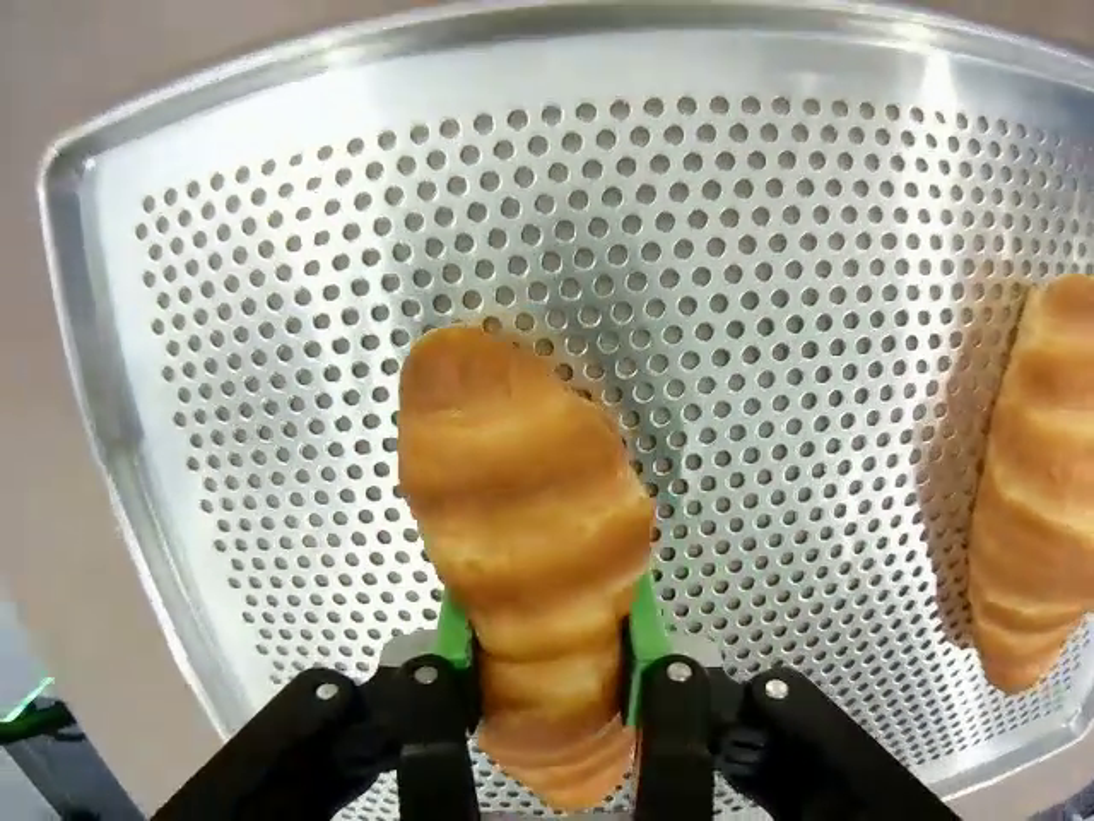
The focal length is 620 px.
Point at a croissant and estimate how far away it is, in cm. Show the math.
Position in the image: (530, 503)
Edge pixels: (446, 588), (652, 525)
Apparent span = √((652 − 446)² + (588 − 525)²) = 215 px
Actual span ≈ 4.2 cm
Depth = focal length × actual span / apparent span = 620 × 4.2 / 215 = 12.1 cm
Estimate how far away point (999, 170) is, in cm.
13.3
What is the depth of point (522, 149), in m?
0.137
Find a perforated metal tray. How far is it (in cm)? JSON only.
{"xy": [770, 221], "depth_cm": 14.1}
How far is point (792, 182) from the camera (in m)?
0.138
